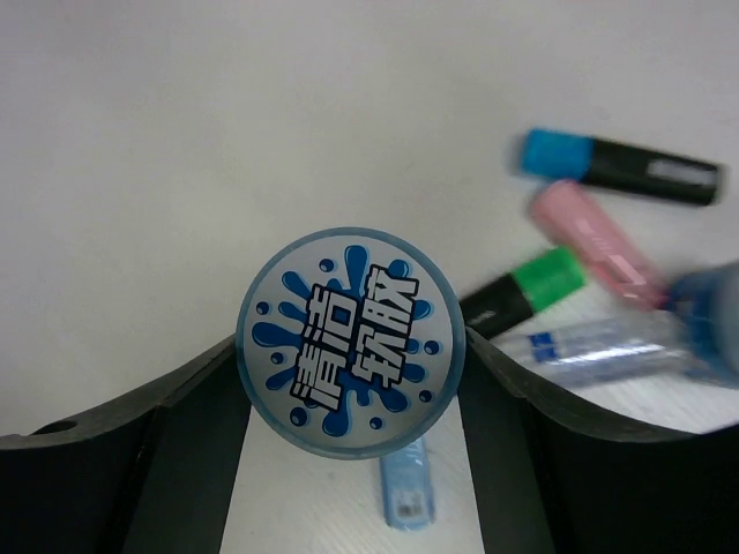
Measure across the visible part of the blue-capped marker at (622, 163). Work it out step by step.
Actual size ≈ 2.4 cm
Opposite edges: (618, 189), (626, 145)
Size in the image = √((626 − 618)² + (189 − 145)²) = 45 px
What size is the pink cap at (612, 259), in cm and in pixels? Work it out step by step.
Actual size ≈ 8.5 cm
Opposite edges: (544, 191), (657, 304)
Size in the image = √((657 − 544)² + (304 − 191)²) = 160 px
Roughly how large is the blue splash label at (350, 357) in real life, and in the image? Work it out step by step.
Actual size ≈ 6.2 cm
Opposite edges: (350, 229), (350, 457)
Size in the image = 457 − 229 = 228 px
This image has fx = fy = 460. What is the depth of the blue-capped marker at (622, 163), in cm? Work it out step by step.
Depth = focal length × actual size ÷ size in the image = 460 × 2.4 ÷ 45 = 24.5 cm
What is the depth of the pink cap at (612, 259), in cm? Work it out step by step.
Depth = focal length × actual size ÷ size in the image = 460 × 8.5 ÷ 160 = 24.4 cm
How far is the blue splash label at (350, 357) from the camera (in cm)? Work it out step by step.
Depth = focal length × actual size ÷ size in the image = 460 × 6.2 ÷ 228 = 12.5 cm
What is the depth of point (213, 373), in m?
0.105
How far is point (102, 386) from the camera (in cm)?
26.9
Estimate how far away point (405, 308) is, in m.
0.124
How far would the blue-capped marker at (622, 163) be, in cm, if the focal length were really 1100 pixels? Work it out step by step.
Depth = focal length × actual size ÷ size in the image = 1100 × 2.4 ÷ 45 = 58.7 cm
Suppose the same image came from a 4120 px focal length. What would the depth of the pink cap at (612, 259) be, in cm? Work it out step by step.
Depth = focal length × actual size ÷ size in the image = 4120 × 8.5 ÷ 160 = 218.9 cm
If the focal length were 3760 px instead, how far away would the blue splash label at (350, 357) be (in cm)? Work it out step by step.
Depth = focal length × actual size ÷ size in the image = 3760 × 6.2 ÷ 228 = 102.2 cm
